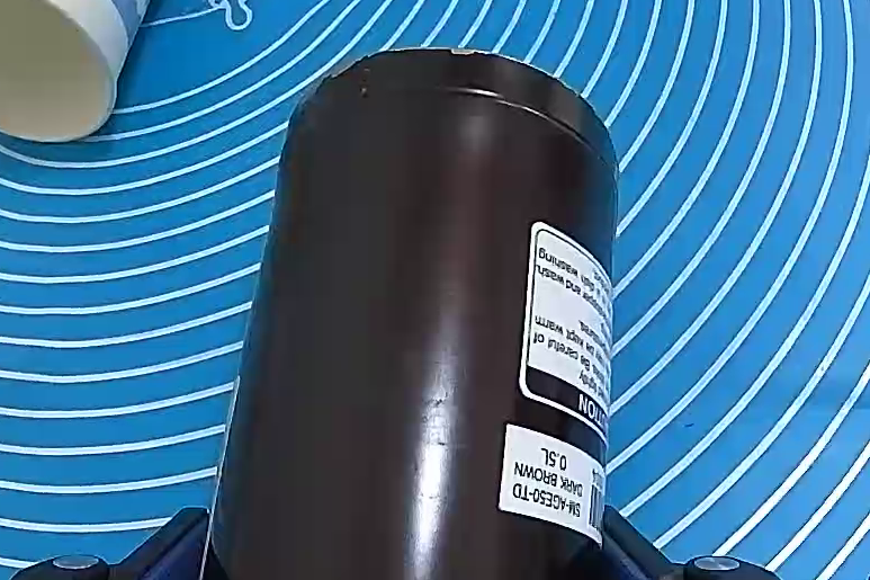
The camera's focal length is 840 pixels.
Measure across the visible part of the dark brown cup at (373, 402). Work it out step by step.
True size ≈ 5.3 cm
Endpoints: (236, 394), (608, 417)
Size in pixels = √((608 - 236)² + (417 - 394)²) = 373 px
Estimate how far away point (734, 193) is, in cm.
19.9
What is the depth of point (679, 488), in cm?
17.1
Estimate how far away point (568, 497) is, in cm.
11.0
